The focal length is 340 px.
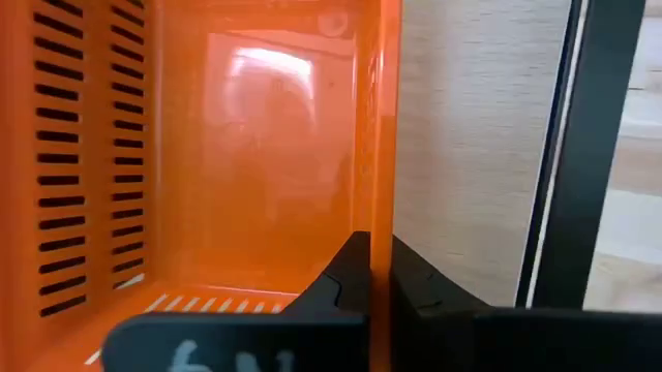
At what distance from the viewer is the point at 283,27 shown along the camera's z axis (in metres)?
0.223

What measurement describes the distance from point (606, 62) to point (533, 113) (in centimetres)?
5.2

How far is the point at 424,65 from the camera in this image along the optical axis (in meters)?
0.262

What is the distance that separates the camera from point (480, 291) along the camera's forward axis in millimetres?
256

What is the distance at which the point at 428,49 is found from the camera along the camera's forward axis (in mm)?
261

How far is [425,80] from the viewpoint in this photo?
0.862ft

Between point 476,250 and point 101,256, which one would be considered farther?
point 476,250

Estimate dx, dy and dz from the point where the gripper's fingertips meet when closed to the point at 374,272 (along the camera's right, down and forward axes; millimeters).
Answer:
(1, 3, -23)

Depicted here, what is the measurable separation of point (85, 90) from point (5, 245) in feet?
0.291

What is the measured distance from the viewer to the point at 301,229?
0.228 m

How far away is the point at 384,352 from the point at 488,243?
204mm

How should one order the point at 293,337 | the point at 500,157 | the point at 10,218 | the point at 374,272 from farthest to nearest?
the point at 500,157 → the point at 10,218 → the point at 374,272 → the point at 293,337

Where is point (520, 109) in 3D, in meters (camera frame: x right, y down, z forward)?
(0.138, -0.057, 0.243)

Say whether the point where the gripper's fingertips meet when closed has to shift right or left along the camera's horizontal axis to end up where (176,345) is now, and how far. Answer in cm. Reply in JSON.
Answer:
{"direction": "left", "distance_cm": 2.6}

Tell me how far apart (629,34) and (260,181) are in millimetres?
263

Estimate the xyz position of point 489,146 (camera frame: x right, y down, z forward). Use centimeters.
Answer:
(11.9, -3.1, 25.1)

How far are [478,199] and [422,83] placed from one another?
101 mm

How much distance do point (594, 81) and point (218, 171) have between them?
265mm

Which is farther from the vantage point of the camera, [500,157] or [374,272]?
[500,157]

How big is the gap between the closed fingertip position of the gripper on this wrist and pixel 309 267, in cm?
12.6

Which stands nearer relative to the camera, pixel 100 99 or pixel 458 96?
pixel 100 99

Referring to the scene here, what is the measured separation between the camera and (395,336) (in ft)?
0.241

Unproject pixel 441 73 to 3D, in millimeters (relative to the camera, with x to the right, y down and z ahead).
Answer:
(86, -88, 260)

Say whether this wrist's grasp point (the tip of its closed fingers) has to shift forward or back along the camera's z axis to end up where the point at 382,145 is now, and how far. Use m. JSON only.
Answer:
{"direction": "back", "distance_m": 0.022}

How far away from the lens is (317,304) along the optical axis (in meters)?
0.061

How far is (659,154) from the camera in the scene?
0.712 feet

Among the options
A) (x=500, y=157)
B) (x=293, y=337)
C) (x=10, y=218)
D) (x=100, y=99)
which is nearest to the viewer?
(x=293, y=337)
